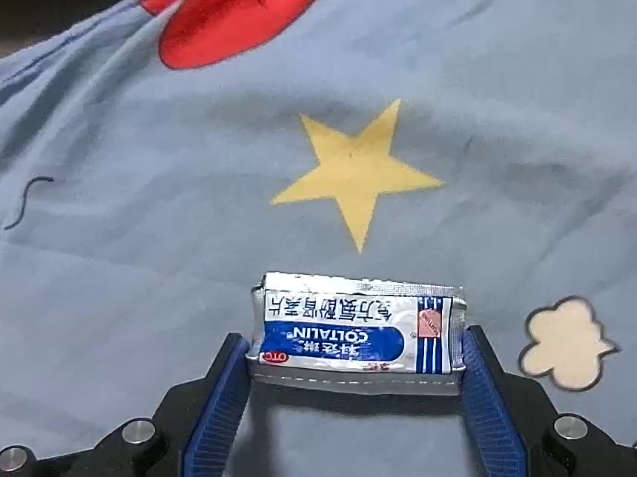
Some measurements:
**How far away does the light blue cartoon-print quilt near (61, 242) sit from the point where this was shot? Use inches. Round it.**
6

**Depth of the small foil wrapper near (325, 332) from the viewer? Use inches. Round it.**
4

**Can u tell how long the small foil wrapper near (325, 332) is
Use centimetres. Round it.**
5

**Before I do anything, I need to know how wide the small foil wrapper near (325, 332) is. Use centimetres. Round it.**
3

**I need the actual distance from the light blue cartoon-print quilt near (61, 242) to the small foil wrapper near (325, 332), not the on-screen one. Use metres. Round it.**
0.11

